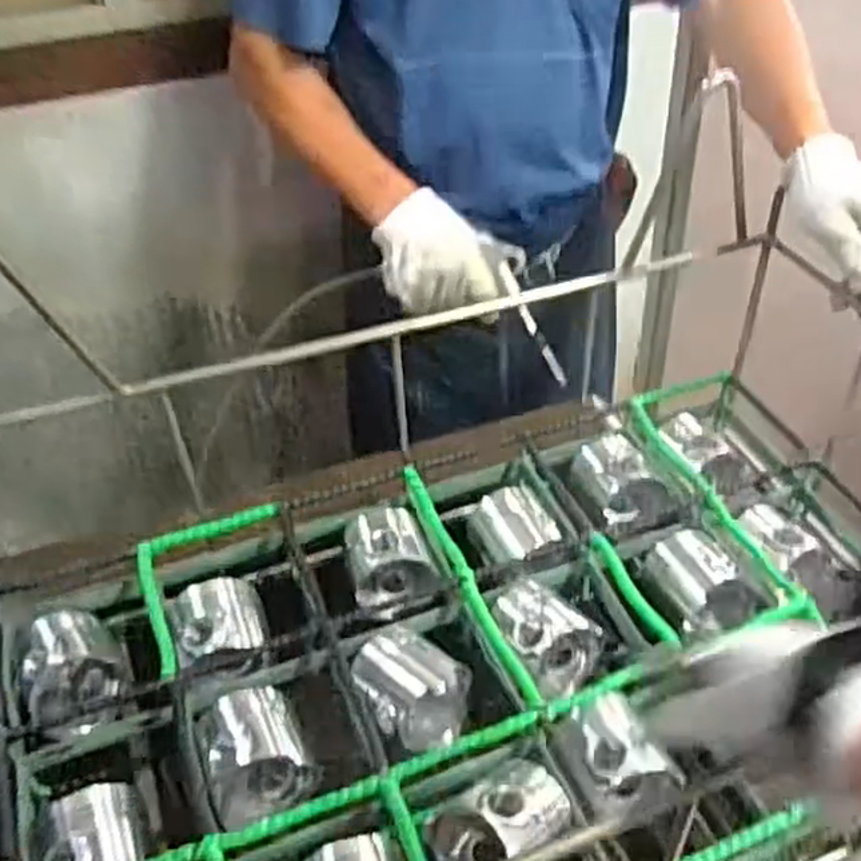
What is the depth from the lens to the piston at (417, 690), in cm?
78.5
